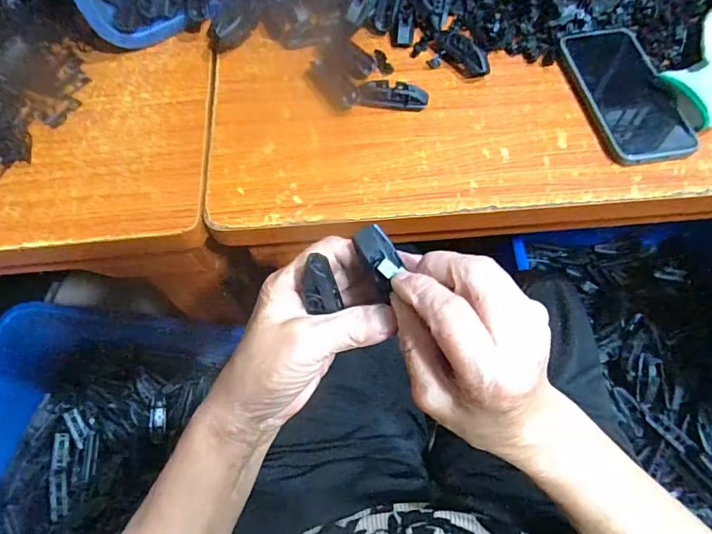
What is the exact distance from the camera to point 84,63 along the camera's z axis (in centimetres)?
51.0

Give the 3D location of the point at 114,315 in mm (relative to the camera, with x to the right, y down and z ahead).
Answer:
(-389, 78, 748)

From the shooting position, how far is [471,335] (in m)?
0.228

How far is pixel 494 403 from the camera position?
0.225 meters

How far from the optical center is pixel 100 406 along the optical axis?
2.412 ft

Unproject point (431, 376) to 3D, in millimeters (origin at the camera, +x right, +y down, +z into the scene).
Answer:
(42, 60, 255)

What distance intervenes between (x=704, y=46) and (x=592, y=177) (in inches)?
7.48

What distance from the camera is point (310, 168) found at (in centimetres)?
43.3

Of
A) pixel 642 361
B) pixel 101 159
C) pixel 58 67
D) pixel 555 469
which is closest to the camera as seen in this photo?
pixel 555 469

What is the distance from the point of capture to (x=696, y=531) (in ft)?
0.941

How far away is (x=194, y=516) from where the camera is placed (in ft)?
0.933

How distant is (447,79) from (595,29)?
0.164 m

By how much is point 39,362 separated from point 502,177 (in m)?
0.738

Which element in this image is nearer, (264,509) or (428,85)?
(264,509)

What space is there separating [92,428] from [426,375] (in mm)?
674

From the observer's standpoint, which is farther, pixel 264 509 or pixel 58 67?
pixel 58 67

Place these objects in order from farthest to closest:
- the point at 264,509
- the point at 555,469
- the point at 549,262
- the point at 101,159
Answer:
1. the point at 549,262
2. the point at 101,159
3. the point at 264,509
4. the point at 555,469

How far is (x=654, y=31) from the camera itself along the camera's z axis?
1.634 feet

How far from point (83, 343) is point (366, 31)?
2.077 ft

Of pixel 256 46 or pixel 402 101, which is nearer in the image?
pixel 402 101

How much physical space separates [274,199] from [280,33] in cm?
22.0

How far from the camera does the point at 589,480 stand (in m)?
0.283

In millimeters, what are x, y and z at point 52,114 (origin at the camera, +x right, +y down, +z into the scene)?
(-309, -156, 473)
